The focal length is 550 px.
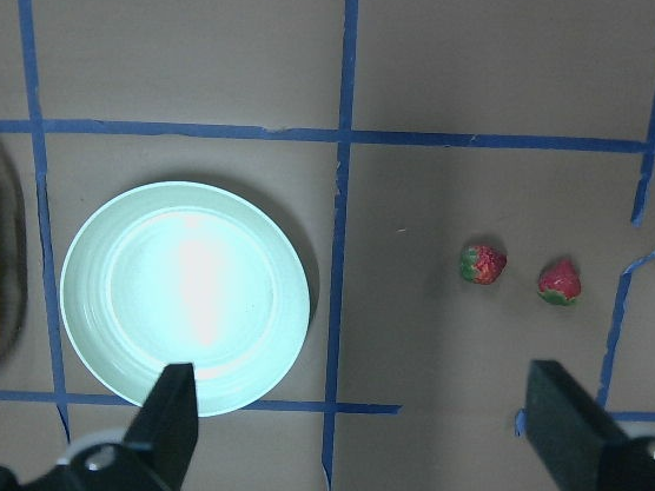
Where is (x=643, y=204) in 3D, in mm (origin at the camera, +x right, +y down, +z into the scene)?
(252, -33, 443)

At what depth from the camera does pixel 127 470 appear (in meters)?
0.096

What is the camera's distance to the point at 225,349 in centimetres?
46.5

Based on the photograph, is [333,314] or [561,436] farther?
[333,314]

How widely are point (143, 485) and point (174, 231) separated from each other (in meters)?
0.362

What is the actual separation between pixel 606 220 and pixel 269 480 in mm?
372

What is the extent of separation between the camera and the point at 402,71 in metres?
0.414

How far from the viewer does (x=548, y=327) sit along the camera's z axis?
0.471 meters

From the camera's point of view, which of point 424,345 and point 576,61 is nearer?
point 576,61

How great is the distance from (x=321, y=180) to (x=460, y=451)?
0.913 feet

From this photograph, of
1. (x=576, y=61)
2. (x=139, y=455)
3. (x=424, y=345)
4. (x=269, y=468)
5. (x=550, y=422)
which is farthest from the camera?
(x=269, y=468)

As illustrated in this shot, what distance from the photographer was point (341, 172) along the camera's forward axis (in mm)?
434

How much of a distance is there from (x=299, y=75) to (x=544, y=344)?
0.303 metres

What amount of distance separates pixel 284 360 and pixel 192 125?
0.662ft

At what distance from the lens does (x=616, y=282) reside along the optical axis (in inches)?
18.14

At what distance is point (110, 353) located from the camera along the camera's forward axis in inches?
18.00

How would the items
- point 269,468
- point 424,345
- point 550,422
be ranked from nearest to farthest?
1. point 550,422
2. point 424,345
3. point 269,468

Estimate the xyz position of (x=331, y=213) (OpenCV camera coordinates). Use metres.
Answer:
(0.003, -0.026, 0.442)

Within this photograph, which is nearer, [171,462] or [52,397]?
[171,462]

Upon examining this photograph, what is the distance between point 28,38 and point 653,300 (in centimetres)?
53.8

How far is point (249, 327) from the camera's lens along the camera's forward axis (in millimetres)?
459

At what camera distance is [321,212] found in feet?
1.450

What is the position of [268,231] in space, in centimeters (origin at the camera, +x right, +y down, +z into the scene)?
(-4.6, -1.1, 42.8)
